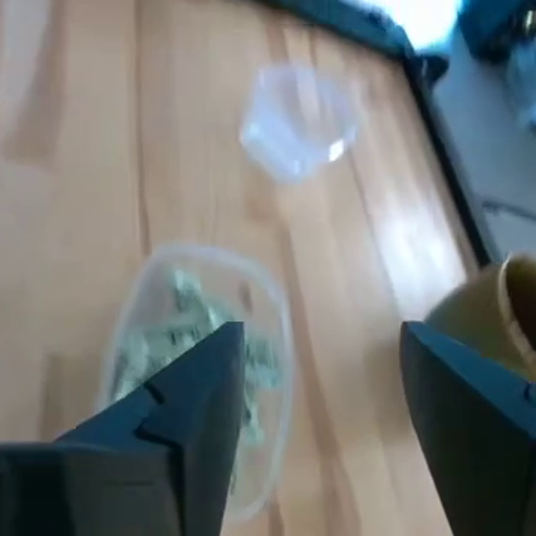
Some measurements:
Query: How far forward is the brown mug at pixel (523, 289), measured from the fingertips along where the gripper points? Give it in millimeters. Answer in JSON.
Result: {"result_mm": 235}
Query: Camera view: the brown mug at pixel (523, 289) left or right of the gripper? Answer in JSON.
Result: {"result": "right"}
